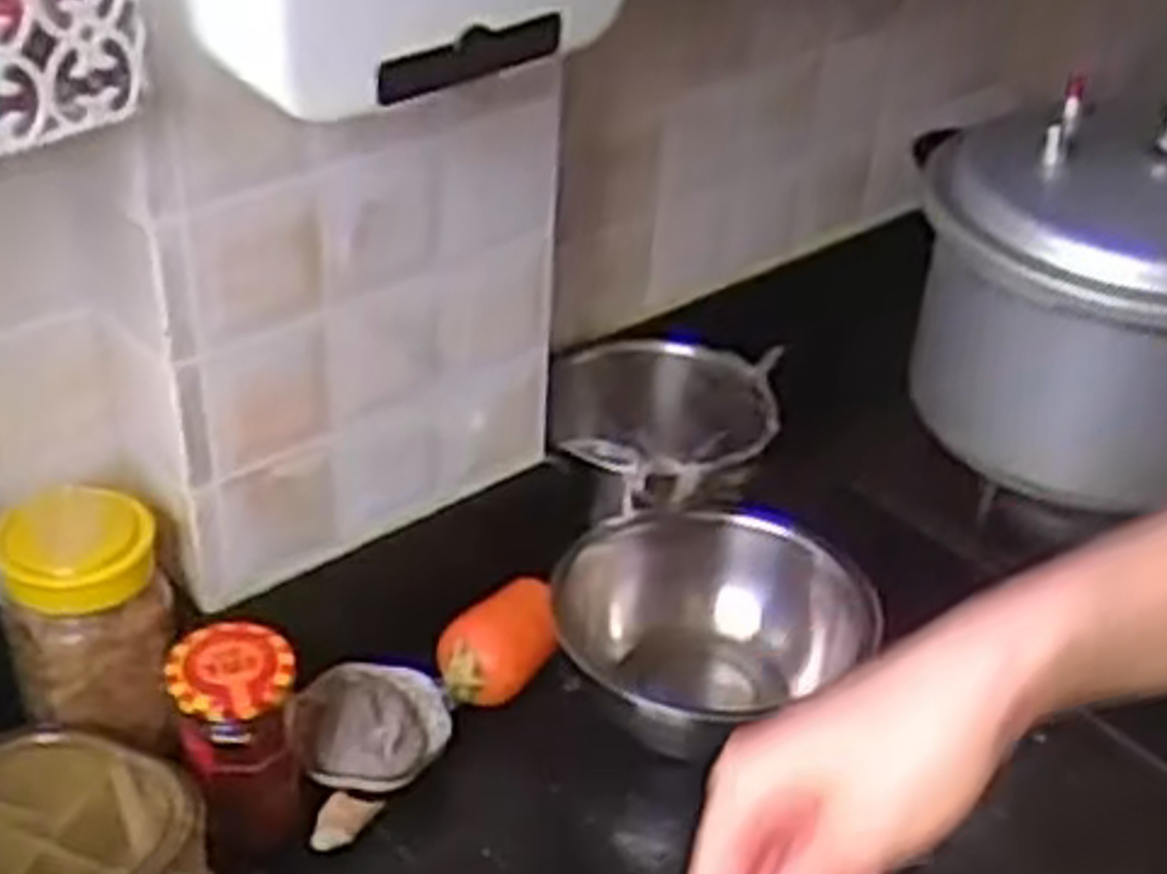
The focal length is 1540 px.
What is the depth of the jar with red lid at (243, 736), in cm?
82.7
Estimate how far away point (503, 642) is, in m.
0.897
